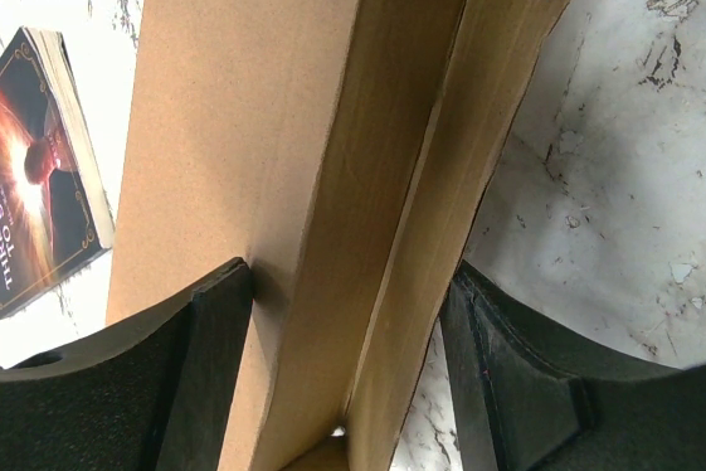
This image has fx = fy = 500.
the dark book offset from gripper (L/R):
22.1 centimetres to the left.
depth of the box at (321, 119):
12.3 centimetres.
fingertip-to-box lateral offset:
0.5 centimetres to the left.
